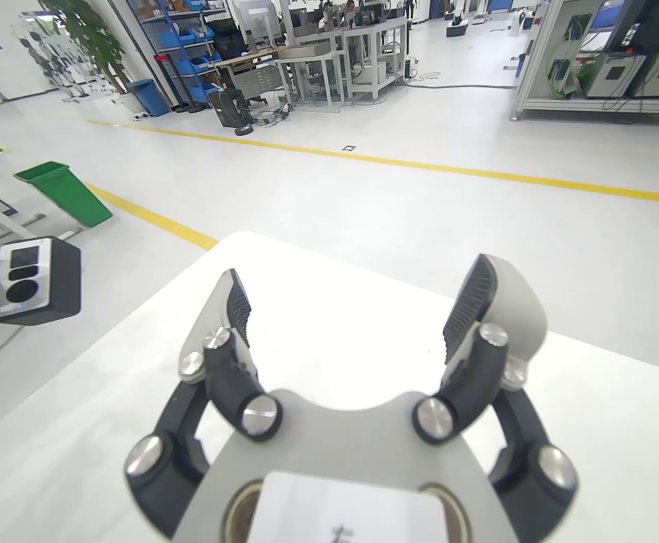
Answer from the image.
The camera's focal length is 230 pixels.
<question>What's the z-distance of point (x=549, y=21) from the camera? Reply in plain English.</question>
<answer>1.88 meters.</answer>
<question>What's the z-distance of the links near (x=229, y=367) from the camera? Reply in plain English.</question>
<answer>0.07 meters.</answer>
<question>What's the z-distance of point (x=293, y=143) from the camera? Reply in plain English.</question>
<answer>2.73 meters.</answer>
